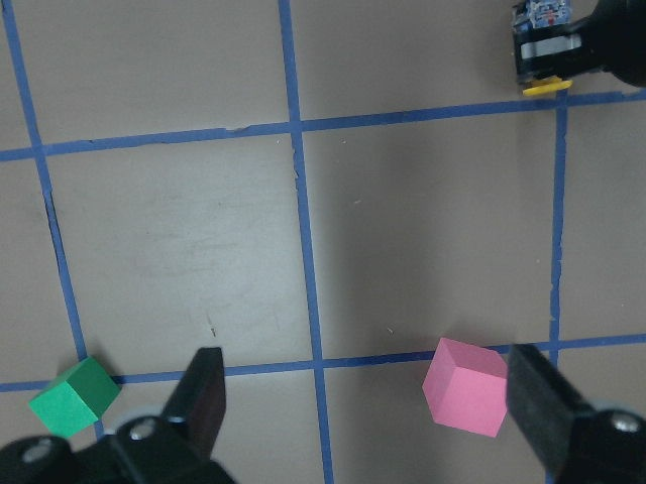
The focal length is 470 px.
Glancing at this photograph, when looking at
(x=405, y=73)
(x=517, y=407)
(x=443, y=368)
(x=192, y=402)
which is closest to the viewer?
(x=192, y=402)

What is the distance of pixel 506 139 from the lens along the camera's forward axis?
427mm

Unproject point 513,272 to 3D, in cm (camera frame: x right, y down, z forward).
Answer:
(17.6, 3.1, 45.6)

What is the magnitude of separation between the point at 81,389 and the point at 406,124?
0.389 m

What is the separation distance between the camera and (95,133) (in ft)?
1.400

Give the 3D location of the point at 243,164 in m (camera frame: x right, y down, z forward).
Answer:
(-0.080, -0.069, 0.433)

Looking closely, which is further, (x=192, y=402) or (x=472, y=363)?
(x=472, y=363)

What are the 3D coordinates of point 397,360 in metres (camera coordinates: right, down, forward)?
(0.067, 0.122, 0.478)

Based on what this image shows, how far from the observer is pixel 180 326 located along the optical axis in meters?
0.470

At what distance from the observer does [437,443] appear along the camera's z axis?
0.500 meters

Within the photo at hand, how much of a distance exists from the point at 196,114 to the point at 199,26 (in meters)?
0.074

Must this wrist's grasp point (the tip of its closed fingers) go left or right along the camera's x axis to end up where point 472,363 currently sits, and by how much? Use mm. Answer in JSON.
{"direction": "right", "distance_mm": 118}

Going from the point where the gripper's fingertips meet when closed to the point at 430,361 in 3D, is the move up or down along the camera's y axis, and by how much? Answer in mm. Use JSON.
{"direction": "down", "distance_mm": 84}

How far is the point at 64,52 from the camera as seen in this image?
0.411 meters

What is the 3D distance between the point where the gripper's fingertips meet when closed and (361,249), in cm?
29.4

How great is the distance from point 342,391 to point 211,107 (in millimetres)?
306

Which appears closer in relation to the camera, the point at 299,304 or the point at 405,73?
the point at 405,73

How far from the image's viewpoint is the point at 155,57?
0.412 m

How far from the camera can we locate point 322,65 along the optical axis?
1.354 feet

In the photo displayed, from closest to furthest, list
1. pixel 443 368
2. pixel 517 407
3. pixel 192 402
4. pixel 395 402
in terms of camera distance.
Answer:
pixel 192 402 → pixel 517 407 → pixel 443 368 → pixel 395 402

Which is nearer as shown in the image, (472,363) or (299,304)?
(472,363)

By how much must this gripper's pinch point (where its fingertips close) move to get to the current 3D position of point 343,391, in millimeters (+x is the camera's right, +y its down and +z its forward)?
(1, 117, 327)

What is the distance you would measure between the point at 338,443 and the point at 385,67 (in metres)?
0.379

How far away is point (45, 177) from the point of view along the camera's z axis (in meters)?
0.436

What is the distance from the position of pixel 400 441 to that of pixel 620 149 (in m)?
0.359

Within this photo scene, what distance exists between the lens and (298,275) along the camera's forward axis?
1.500ft

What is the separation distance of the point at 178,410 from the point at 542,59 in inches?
14.43
